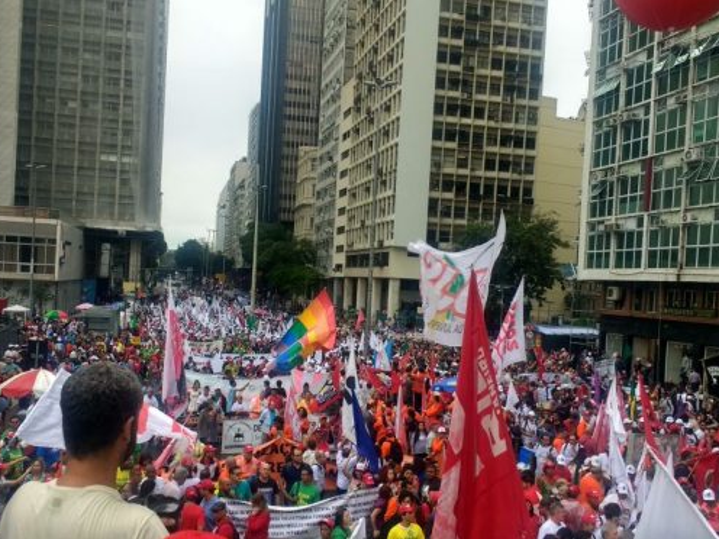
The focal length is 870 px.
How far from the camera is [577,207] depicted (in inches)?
2953

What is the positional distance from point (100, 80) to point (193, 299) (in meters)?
18.1

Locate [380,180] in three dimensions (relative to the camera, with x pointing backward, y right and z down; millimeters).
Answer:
(-69493, 1679, -7138)

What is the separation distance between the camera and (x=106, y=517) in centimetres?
231

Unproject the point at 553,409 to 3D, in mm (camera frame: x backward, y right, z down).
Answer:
(-19493, 4325, 3128)

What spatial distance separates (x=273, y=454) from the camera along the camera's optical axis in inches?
492

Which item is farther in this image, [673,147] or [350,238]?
[350,238]

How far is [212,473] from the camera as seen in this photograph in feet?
36.9

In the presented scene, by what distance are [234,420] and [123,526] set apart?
536 inches

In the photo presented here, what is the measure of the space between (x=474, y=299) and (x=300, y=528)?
4.13 metres

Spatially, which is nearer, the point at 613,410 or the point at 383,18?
the point at 613,410

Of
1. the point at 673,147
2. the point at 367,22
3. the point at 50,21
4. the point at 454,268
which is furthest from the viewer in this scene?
the point at 367,22

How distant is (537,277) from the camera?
5747 cm

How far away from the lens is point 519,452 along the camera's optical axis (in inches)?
572

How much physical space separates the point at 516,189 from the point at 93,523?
67.3 meters

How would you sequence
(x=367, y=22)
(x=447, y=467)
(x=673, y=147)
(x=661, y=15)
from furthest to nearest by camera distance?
(x=367, y=22) → (x=673, y=147) → (x=661, y=15) → (x=447, y=467)

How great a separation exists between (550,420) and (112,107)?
55.8 meters

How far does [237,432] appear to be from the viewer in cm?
1549

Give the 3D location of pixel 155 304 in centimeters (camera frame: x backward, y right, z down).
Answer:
(-5522, -1303, 227)

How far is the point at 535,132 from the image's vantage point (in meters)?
68.1

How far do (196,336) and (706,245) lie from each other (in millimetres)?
20543

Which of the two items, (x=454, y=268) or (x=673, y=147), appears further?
(x=673, y=147)

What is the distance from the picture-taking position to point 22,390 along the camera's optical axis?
595 inches
